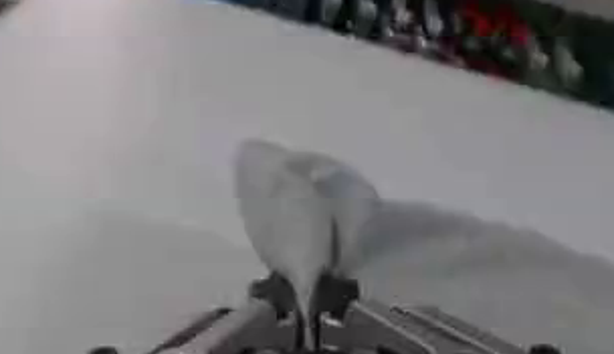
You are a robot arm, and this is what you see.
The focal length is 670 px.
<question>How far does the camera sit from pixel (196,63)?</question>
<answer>about 17.7 inches</answer>
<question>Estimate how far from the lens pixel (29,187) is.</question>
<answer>about 12.0 inches</answer>
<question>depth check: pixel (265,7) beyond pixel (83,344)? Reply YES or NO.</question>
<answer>YES</answer>
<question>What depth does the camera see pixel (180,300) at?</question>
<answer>about 10.9 inches</answer>
